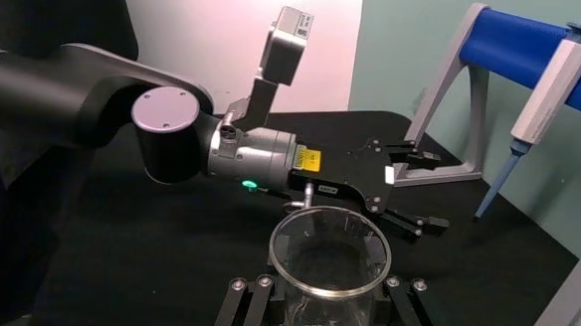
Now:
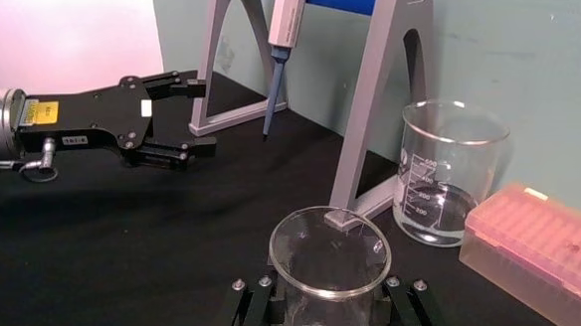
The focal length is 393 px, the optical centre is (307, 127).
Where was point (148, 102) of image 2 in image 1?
[391, 169]
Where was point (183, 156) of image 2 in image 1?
[418, 232]
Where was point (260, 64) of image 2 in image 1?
[464, 128]
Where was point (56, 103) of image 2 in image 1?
[319, 153]
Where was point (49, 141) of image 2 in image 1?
[309, 186]
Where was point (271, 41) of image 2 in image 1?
[515, 133]
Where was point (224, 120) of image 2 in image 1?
[420, 177]
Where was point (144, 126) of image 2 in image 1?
[387, 193]
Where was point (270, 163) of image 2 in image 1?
[464, 239]
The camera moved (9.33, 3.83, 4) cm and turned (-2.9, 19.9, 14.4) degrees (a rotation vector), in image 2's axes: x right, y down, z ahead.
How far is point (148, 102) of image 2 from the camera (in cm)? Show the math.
In image 1: (391, 169)
Lens distortion: small
With the camera's turn undone = (391, 169) rotated by (2.9, -19.9, -14.4) degrees = (259, 144)
Shift in x = 259 - 148 = 111 px
Pixels from centre = 259 - 307 = -48 px
Depth = (focal length * move right - pixels from centre * move ahead) / shift = (393 * 9.33 - (-48) * 4) / 111 = (3666.69 - (-192)) / 111 = 3858.69 / 111 = 34.8 cm
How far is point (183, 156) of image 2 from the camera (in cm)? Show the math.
In image 1: (418, 232)
Lens distortion: small
With the camera's turn undone = (418, 232) rotated by (2.9, -19.9, -14.4) degrees = (298, 194)
Shift in x = 298 - 183 = 115 px
Pixels from centre = 298 - 307 = -9 px
Depth = (focal length * move right - pixels from centre * move ahead) / shift = (393 * 9.33 - (-9) * 4) / 115 = (3666.69 - (-36)) / 115 = 3702.69 / 115 = 32.2 cm
